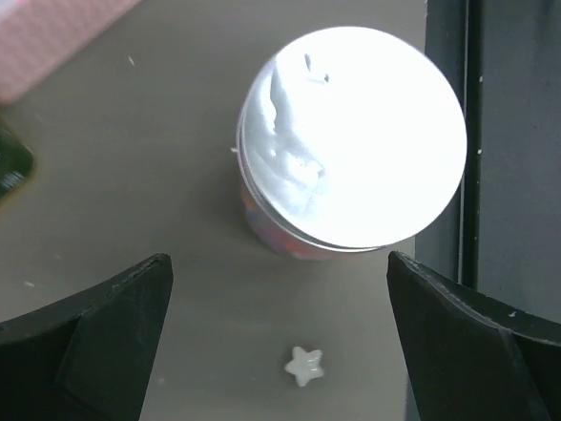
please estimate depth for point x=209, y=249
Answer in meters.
0.222 m
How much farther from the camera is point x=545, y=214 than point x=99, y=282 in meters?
0.033 m
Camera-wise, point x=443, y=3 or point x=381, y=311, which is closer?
point x=381, y=311
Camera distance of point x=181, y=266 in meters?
0.218 m
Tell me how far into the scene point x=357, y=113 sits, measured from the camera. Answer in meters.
0.131 m
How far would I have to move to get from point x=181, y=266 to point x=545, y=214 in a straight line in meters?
0.236 m
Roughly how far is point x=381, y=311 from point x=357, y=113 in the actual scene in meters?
0.138 m
